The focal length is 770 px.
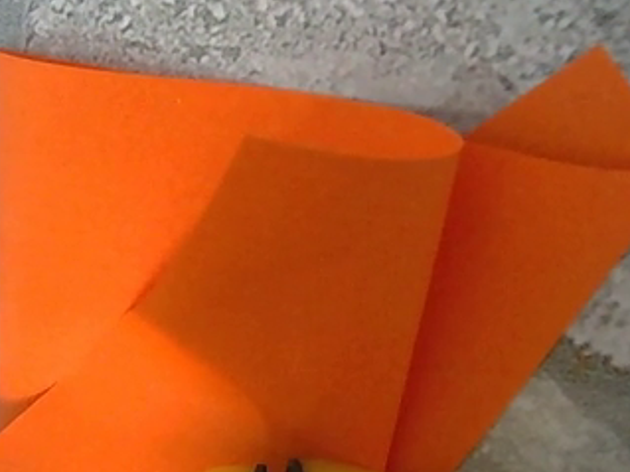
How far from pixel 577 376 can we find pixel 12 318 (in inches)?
2.86

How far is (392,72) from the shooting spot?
0.251ft

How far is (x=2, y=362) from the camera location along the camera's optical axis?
0.359ft

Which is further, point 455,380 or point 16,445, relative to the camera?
point 16,445

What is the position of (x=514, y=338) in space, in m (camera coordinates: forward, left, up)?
(0.077, -0.020, -0.010)

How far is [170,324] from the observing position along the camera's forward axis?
9.4 centimetres

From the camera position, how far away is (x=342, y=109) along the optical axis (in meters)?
0.08

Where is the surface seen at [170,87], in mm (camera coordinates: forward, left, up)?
(85, 16, 17)

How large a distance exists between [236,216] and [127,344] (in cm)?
2.5

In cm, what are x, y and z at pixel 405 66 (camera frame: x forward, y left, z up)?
(7.6, -0.9, 1.7)

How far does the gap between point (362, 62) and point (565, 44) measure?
0.02 metres

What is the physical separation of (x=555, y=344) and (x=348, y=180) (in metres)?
0.03

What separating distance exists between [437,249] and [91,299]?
0.151ft

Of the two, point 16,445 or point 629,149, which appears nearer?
point 629,149

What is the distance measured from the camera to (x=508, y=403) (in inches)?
3.19

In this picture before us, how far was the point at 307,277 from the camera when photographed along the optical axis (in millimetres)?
84

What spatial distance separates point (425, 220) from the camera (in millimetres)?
76

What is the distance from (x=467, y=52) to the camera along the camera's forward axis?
73 millimetres

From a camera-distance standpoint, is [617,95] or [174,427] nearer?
[617,95]

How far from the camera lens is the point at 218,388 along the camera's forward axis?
0.10 m
